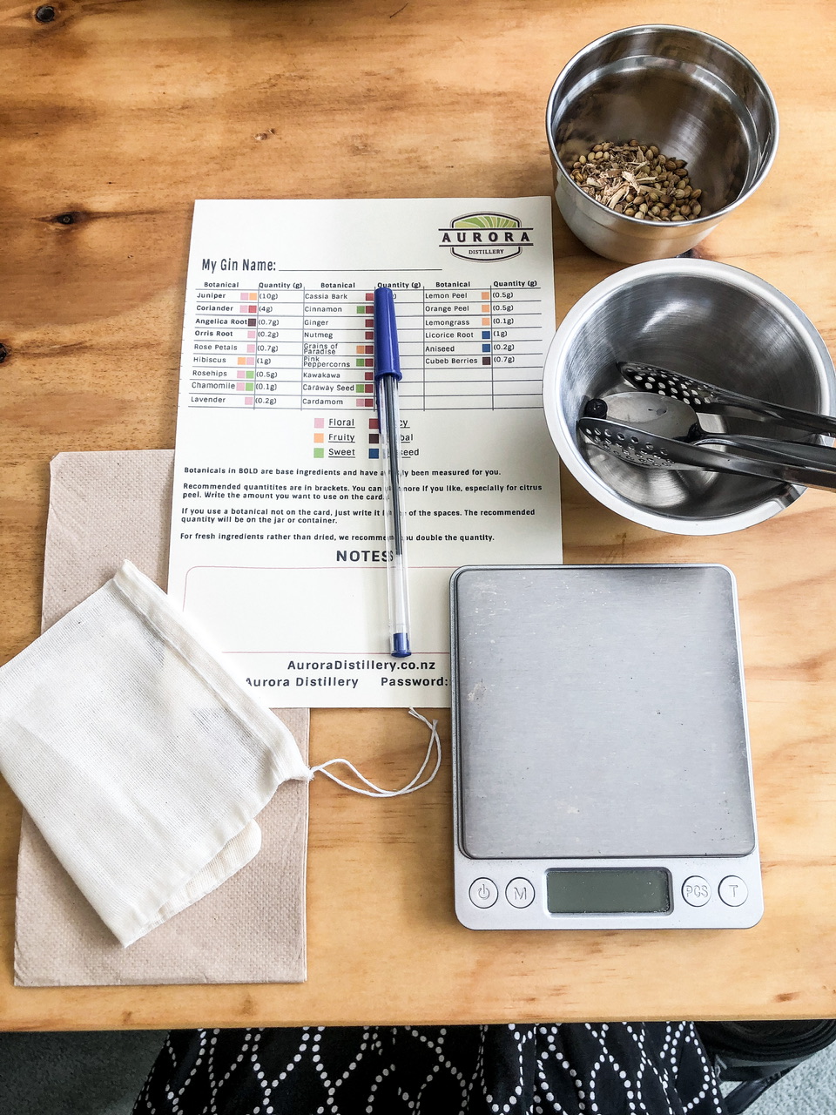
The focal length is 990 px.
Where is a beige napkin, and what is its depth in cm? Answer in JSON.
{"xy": [251, 896], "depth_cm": 36.2}
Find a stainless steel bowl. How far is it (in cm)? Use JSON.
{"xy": [667, 116], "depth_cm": 41.3}
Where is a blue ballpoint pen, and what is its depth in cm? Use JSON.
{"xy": [391, 467], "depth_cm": 39.8}
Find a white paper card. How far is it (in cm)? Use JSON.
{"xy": [325, 434], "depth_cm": 40.7}
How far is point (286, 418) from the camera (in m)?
0.408
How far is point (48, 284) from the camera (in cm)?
42.4
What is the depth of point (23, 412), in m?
0.413
